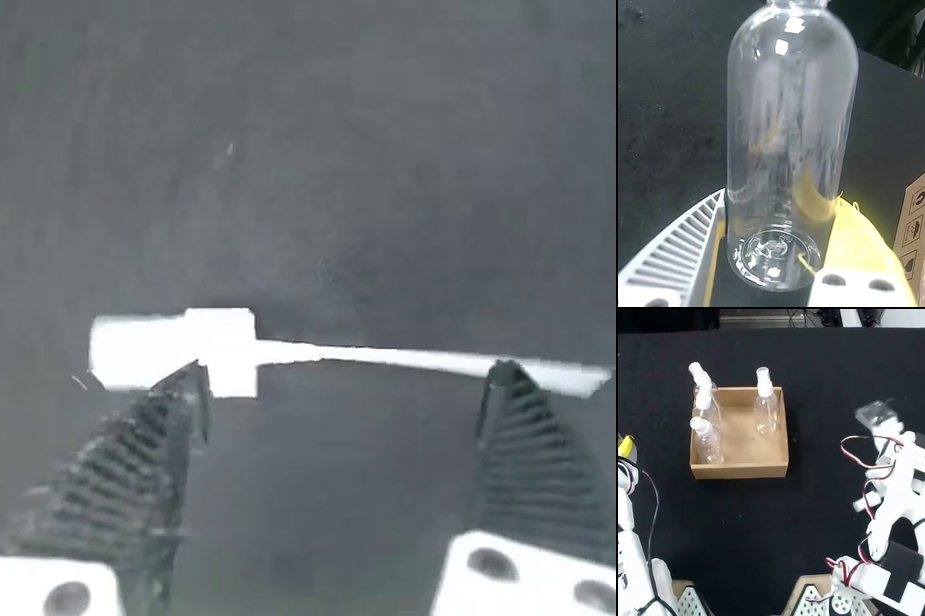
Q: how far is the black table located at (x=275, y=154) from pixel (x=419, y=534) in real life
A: 13.9 centimetres
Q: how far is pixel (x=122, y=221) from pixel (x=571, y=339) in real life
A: 13.8 centimetres
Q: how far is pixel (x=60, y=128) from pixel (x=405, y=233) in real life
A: 9.5 centimetres
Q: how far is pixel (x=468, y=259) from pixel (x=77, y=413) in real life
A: 12.4 centimetres
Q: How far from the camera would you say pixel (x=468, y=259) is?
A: 17.0 centimetres
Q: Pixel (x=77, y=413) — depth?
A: 17.3 centimetres
